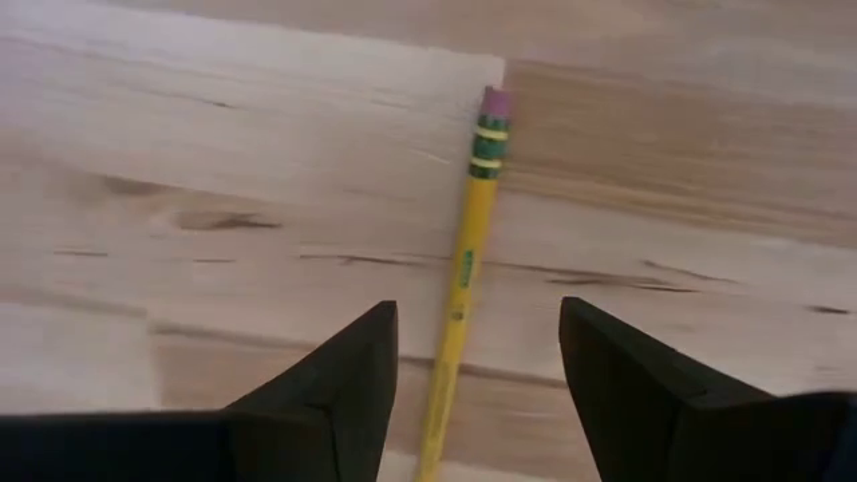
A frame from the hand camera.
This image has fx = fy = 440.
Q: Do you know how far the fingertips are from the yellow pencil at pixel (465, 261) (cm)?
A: Close to 1.4 cm.
